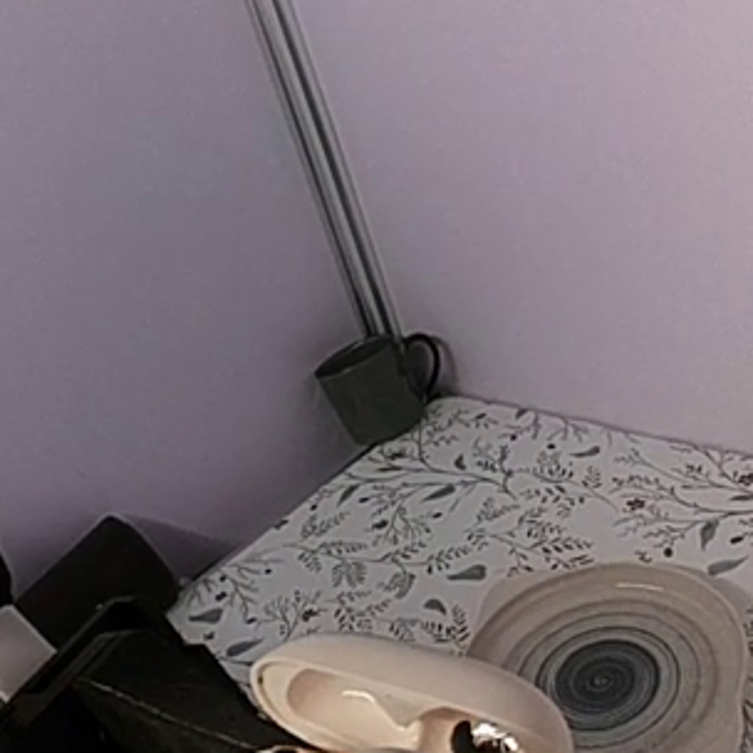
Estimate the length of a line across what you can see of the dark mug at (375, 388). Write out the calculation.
True span ≈ 12.1 cm
Edge pixels: (335, 409), (439, 357)
Apparent span = √((439 − 335)² + (409 − 357)²) = 116 px
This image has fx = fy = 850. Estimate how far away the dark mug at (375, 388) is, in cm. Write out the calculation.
Distance = focal length × true span ÷ apparent span = 850 × 12.1 ÷ 116 = 88.7 cm
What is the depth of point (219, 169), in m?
0.782
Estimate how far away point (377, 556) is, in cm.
69.2
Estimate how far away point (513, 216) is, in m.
0.713
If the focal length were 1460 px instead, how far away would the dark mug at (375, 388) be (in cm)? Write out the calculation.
Distance = focal length × true span ÷ apparent span = 1460 × 12.1 ÷ 116 = 152.3 cm
